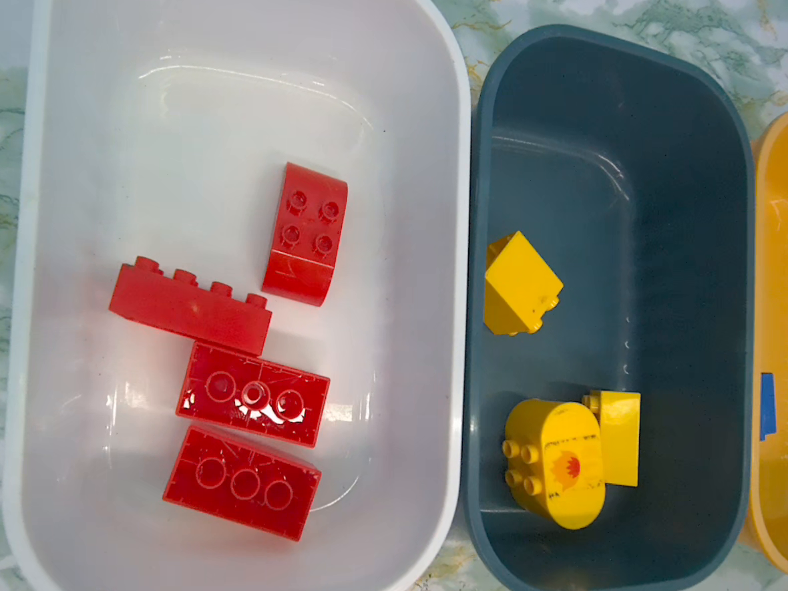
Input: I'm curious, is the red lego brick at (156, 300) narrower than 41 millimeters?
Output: yep
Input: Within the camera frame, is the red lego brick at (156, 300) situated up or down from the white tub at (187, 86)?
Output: down
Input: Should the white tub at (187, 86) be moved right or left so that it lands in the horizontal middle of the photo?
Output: right
